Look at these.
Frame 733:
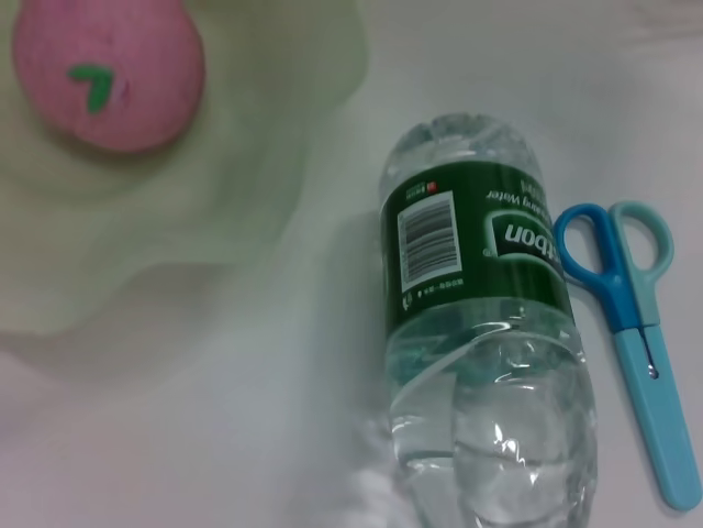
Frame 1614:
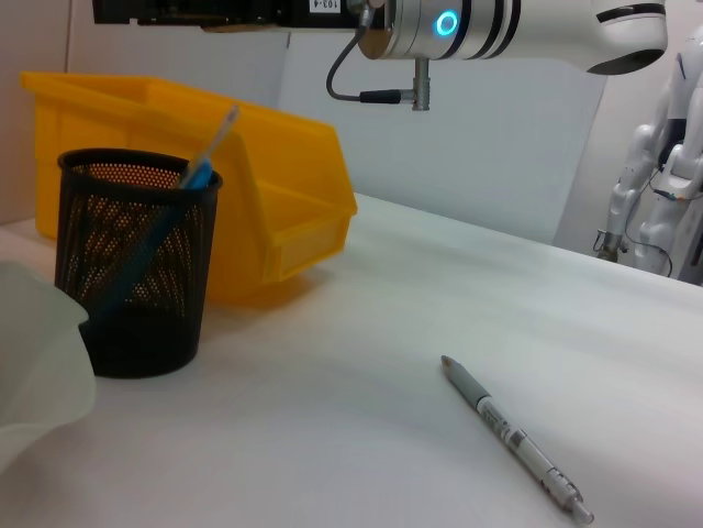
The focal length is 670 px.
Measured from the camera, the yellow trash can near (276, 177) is 0.554 m away.
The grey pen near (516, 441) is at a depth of 0.357 m.
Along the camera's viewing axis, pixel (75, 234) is 0.335 m out.
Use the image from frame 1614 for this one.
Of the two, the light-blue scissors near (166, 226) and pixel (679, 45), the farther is pixel (679, 45).
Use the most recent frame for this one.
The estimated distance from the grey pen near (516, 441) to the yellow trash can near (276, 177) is 0.297 m.
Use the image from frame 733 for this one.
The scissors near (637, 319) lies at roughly 0.269 m from the camera.
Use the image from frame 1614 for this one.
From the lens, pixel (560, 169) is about 0.842 m away.
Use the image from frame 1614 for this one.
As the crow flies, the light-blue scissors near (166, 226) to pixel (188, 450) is 0.109 m.
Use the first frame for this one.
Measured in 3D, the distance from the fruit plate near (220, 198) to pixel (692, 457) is 0.208 m.
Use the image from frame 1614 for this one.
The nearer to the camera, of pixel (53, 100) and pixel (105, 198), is pixel (105, 198).
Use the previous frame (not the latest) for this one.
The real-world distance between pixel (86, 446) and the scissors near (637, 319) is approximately 0.215 m.
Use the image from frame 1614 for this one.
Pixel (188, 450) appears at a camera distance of 0.308 m.
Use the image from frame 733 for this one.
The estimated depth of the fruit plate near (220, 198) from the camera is 0.273 m.
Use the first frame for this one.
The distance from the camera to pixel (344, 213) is 0.279 m.
